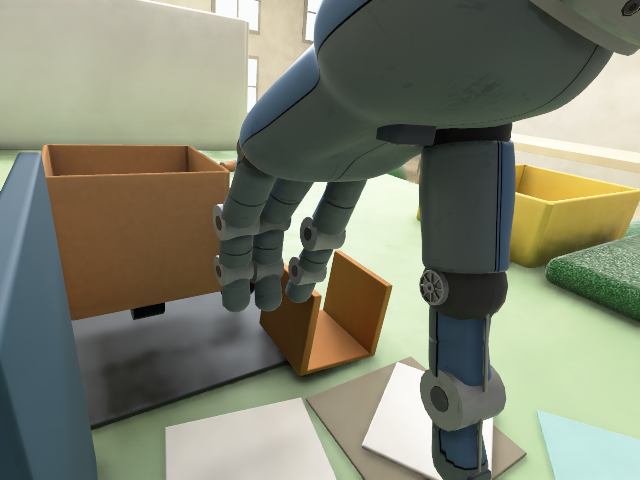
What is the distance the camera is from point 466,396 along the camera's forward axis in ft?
0.562

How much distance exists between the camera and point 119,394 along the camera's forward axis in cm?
33.4

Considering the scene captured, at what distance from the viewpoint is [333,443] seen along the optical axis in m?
0.315

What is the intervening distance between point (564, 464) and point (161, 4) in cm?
157.8

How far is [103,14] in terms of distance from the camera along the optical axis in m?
1.210

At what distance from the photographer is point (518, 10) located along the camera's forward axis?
0.088 m

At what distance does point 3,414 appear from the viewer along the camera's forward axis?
0.063m

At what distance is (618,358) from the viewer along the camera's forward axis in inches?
18.34

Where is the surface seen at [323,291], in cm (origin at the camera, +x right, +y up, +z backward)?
(0.5, -7.6, -55.2)

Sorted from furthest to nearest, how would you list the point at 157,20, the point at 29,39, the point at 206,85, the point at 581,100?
the point at 581,100 > the point at 206,85 > the point at 157,20 > the point at 29,39

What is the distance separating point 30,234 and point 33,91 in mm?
1428

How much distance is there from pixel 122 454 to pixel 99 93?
1.336 metres

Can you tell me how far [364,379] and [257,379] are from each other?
0.357 feet

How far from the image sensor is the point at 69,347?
19.3cm

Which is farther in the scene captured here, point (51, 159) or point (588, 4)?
point (51, 159)

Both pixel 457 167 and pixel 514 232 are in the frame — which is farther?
pixel 514 232

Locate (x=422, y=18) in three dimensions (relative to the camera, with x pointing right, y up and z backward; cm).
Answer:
(2.5, 5.4, -9.2)

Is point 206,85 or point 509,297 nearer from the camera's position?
point 509,297

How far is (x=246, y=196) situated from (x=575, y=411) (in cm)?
38.8

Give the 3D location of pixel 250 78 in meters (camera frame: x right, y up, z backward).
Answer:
(-1.468, 3.411, -7.919)

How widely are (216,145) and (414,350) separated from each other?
4.403 ft

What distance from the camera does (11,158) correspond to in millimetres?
1115

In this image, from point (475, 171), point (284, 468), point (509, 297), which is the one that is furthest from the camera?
point (509, 297)
